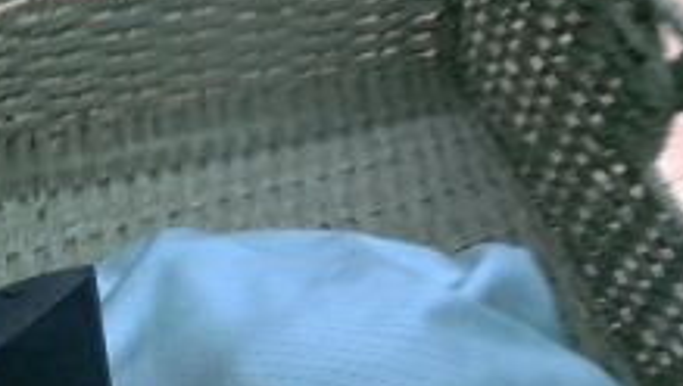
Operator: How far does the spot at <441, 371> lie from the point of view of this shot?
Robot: The spot at <441, 371> sits about 14.7 centimetres away.
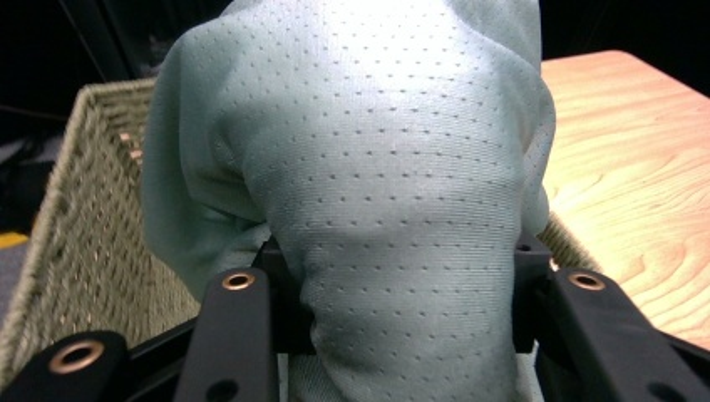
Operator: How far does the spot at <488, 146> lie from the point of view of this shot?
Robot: The spot at <488, 146> sits about 7.0 centimetres away.
